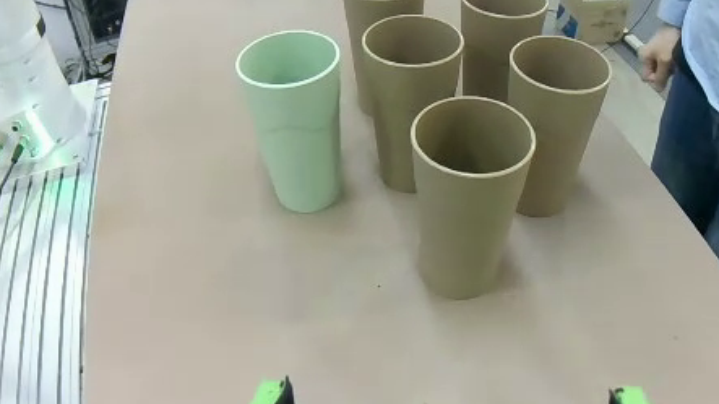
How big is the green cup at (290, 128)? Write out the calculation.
Real span ~ 17.0 cm
Endpoints: (286, 31), (294, 209)
Apparent span = sqrt((294 - 286)**2 + (209 - 31)**2) = 178 px
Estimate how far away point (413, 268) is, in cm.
52.2
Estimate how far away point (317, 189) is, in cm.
54.3
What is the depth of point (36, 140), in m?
0.790
